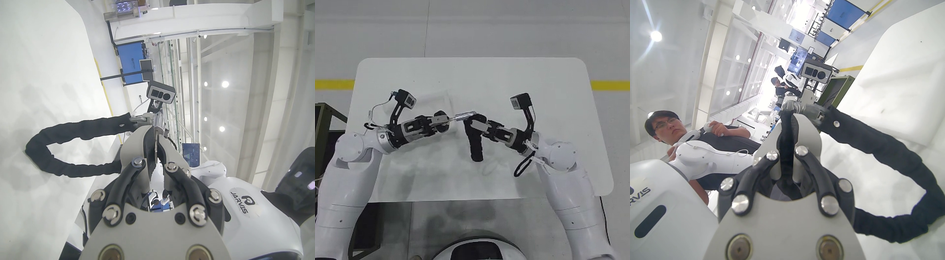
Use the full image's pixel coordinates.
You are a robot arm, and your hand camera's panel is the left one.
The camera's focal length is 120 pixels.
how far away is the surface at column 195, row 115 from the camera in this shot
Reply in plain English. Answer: Estimated at 17.4 ft.
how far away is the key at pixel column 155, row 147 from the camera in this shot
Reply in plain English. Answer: Estimated at 0.4 ft.
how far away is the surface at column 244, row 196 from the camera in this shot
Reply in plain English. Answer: Estimated at 1.1 ft.
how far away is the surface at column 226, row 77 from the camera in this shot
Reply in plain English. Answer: Estimated at 13.0 ft.
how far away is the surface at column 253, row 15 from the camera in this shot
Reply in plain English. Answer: Estimated at 9.0 ft.
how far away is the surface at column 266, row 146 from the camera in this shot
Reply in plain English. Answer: Estimated at 12.4 ft.
